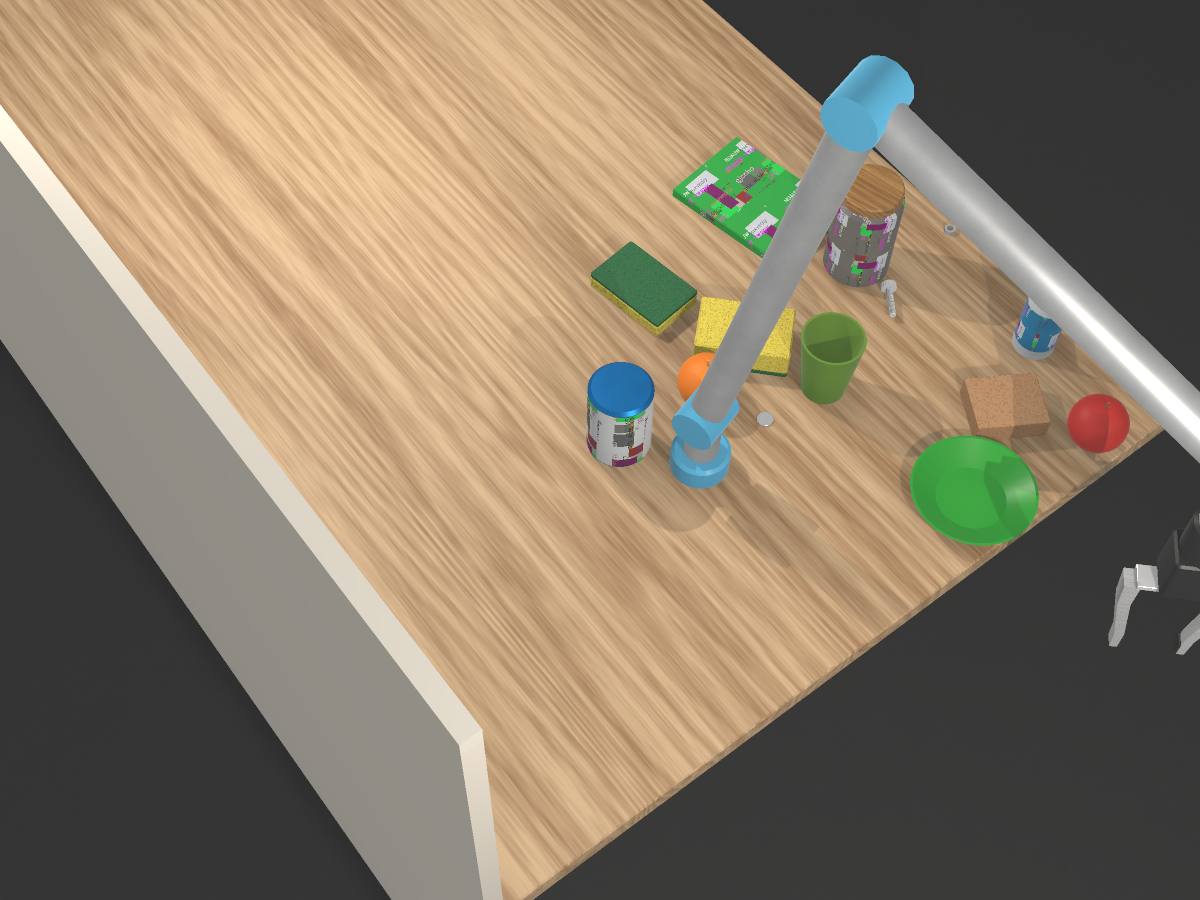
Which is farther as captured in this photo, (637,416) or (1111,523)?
(1111,523)

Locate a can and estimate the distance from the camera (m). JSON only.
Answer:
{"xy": [620, 413], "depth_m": 1.727}

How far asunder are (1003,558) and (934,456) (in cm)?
71.0

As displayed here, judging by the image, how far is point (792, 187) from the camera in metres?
2.033

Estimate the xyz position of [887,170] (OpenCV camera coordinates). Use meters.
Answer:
(0.338, -0.329, 1.876)

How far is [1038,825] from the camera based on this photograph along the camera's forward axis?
223.4cm

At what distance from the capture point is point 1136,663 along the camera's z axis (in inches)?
93.30

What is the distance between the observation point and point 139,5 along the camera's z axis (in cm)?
221.1

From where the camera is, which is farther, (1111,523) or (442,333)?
(1111,523)

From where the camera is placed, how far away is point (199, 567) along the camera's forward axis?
1946 millimetres

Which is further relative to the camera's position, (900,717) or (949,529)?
(900,717)

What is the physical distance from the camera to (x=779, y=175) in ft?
6.704

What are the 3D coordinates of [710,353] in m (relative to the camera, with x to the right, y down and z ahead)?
(0.127, -0.111, 1.840)

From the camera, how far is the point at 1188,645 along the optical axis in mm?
1513

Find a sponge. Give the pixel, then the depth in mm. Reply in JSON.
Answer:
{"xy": [643, 288], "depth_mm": 1927}

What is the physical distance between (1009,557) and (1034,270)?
50.68 inches

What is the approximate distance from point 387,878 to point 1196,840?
111.9 cm

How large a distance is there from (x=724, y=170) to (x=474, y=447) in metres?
0.515

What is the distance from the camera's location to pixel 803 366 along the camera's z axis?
1.830 meters
